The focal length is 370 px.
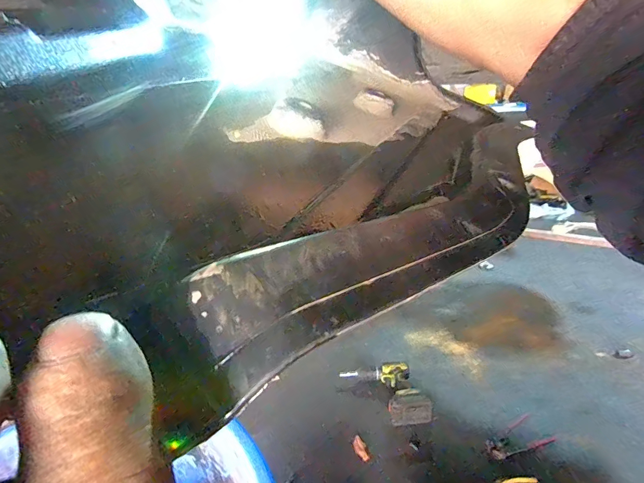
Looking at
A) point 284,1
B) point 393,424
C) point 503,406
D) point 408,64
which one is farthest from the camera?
point 503,406

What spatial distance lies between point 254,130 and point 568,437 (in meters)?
1.224

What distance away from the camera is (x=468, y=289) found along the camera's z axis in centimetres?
176.5

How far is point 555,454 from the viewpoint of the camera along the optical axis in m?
1.003

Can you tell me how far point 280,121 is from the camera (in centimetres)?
23.6

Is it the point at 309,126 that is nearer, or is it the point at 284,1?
the point at 309,126

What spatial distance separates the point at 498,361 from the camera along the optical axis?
1296mm

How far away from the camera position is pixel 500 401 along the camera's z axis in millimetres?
1173

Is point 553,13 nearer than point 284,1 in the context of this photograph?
Yes

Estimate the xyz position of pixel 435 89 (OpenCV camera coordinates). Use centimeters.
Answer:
(13.9, -18.6, 44.6)

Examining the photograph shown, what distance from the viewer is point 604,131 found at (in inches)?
8.20

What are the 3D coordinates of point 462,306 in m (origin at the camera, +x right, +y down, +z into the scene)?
(0.658, 0.304, 1.716)

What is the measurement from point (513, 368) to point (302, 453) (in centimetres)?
79.0

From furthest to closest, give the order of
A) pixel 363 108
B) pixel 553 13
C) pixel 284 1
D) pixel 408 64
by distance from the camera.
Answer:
pixel 284 1
pixel 408 64
pixel 363 108
pixel 553 13

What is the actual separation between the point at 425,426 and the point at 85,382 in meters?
1.100

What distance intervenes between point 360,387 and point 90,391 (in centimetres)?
116.0

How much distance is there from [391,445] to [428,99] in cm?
88.6

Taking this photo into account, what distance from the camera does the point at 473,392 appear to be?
4.035ft

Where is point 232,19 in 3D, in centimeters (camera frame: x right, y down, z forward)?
(-12.8, -31.7, 52.3)

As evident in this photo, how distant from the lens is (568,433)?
1010 mm

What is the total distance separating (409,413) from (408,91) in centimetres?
87.9

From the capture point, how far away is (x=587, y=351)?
1.354 metres

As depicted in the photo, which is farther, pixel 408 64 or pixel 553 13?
pixel 408 64
